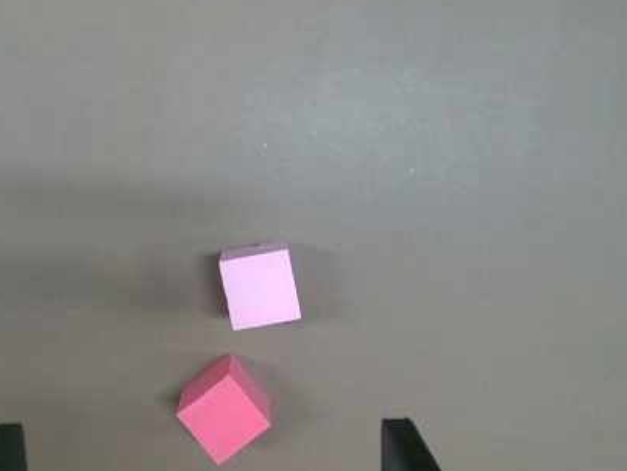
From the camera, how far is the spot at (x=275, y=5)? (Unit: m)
0.533 m
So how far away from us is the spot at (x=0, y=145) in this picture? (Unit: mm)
529 mm
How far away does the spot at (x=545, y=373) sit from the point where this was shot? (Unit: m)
0.603 m
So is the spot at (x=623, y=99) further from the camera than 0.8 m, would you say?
no
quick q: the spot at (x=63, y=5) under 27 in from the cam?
yes
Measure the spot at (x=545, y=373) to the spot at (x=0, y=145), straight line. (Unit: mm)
555 mm
